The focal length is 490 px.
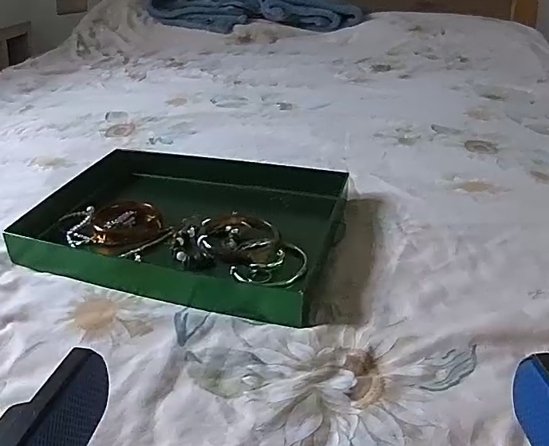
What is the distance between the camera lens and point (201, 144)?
0.704m

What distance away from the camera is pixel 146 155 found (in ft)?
1.964

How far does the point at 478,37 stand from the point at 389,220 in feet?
4.053

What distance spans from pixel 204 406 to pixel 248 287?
0.330ft

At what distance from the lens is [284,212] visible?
0.523m

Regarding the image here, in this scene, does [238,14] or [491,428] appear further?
[238,14]

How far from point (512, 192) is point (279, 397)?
0.404 metres

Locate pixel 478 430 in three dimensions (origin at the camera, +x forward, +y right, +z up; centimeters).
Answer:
(26.8, 12.4, -13.0)

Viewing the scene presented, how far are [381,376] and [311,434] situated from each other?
67 mm

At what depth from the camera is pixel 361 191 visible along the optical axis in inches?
22.03

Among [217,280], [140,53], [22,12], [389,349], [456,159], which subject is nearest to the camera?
[389,349]

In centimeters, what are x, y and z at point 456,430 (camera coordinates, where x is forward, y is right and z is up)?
(27.0, 11.0, -12.9)

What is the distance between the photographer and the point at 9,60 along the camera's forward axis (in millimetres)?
2011

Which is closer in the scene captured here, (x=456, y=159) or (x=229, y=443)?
(x=229, y=443)

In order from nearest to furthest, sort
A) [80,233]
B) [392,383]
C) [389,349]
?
[392,383] < [389,349] < [80,233]

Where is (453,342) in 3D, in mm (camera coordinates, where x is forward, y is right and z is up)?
(334, 129, -88)

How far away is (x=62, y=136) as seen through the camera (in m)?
0.761

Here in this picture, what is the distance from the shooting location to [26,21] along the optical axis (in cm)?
204.9

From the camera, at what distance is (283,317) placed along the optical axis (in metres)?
0.366

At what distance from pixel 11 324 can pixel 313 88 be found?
31.03 inches

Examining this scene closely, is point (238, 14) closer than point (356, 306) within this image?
No

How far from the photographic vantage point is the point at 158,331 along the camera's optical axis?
1.175ft

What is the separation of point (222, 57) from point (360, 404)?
1.224 meters
